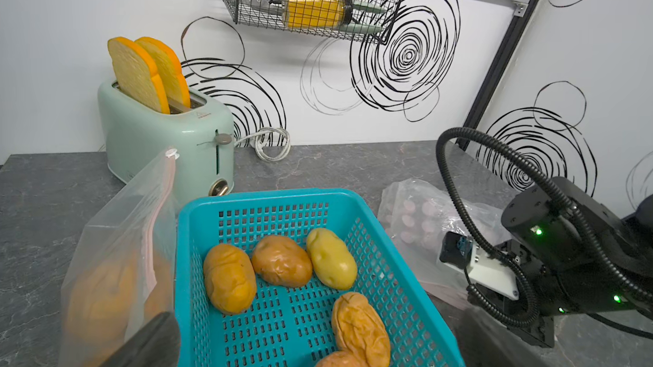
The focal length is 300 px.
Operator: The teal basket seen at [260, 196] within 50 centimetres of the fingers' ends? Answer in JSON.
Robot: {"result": true}
